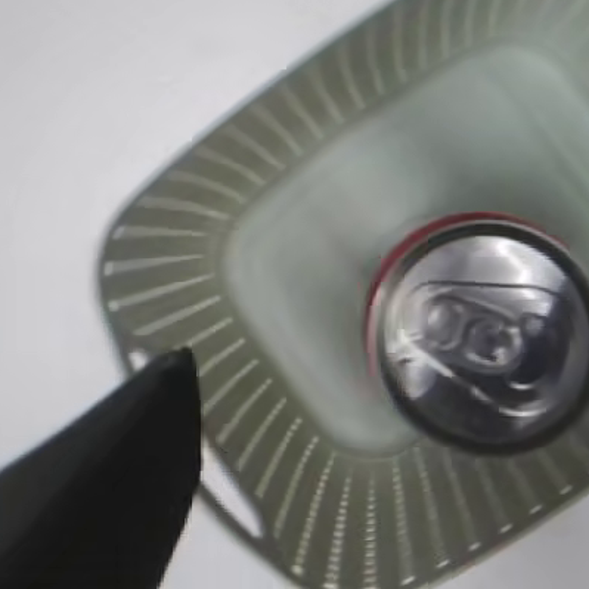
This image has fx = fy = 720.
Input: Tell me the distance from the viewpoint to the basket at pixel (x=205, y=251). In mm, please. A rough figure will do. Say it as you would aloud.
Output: Two hundred ninety-one millimetres.
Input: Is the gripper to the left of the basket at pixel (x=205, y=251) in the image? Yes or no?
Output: No.
